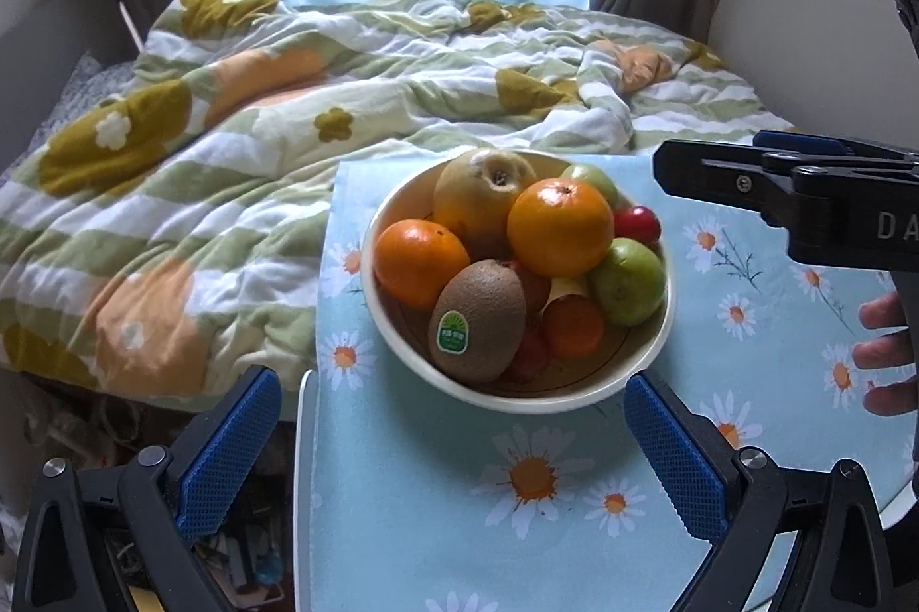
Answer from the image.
To grasp the kiwi, what opening width is needed? Answer in cm. A rough figure will do.
5
